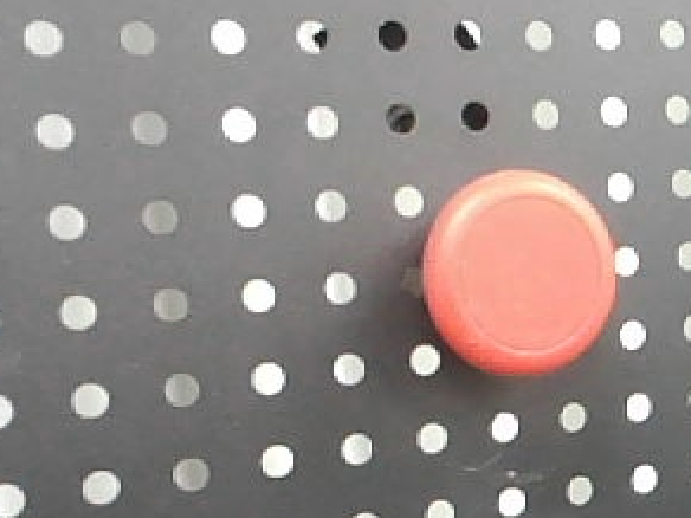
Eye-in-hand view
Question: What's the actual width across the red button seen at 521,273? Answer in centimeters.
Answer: 3.8 centimeters.

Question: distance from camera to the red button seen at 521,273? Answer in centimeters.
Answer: 22.5 centimeters.

